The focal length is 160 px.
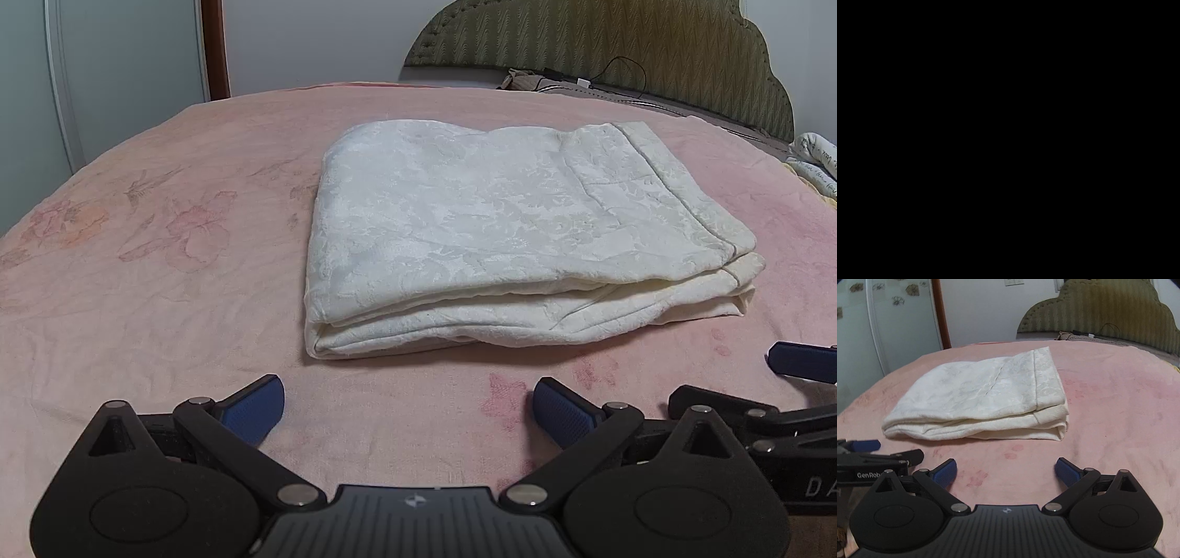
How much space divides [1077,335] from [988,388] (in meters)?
1.149

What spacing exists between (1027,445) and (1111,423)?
11.8cm

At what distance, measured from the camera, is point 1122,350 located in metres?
0.515

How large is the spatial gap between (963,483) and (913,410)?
117mm

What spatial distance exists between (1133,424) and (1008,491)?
0.602 ft

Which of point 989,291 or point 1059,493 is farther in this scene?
point 989,291

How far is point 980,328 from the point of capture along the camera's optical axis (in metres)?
1.333

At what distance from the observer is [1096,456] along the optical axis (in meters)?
0.143

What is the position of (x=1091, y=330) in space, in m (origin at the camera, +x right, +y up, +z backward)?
(0.721, 0.811, -1.097)

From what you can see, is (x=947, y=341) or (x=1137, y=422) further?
(x=947, y=341)

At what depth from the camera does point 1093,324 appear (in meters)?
1.057

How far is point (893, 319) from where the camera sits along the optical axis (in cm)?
72.4

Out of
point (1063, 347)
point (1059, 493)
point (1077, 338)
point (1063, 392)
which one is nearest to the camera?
point (1059, 493)

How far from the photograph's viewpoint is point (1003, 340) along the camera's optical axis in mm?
1374

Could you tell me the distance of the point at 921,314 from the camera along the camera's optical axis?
1001mm

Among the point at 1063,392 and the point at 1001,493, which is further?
the point at 1063,392

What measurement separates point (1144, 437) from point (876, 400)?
59.2 centimetres

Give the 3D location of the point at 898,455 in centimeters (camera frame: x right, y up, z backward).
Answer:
(-11.1, -3.2, -13.0)

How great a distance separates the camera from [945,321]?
1.297 m

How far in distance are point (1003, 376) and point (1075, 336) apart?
1.070 m

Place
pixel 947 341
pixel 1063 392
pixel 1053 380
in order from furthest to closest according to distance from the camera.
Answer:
1. pixel 947 341
2. pixel 1053 380
3. pixel 1063 392

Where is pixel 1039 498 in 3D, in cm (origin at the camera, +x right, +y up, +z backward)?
(2.5, -6.1, -11.9)

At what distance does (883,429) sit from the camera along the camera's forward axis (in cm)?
19.3
